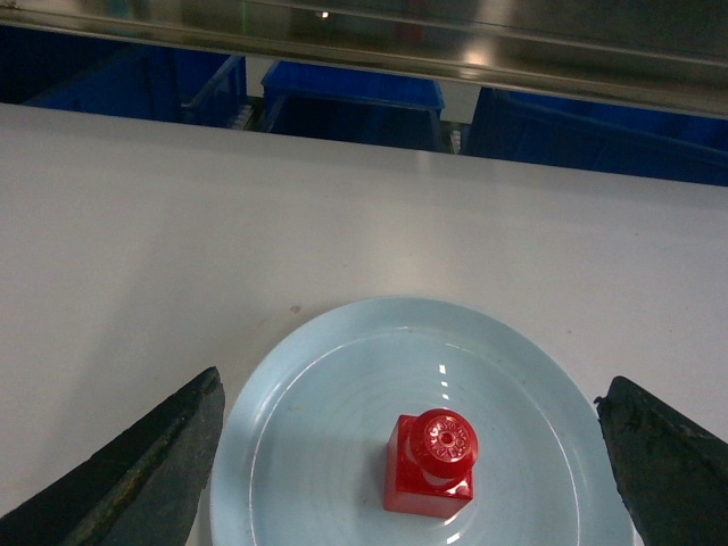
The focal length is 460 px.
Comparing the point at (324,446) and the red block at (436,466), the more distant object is the point at (324,446).
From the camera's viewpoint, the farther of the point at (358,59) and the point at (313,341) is the point at (358,59).
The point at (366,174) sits 0.36 m from the camera.
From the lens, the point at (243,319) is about 0.26 m away.
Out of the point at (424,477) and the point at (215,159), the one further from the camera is the point at (215,159).
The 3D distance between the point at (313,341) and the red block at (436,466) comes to 0.10 m.
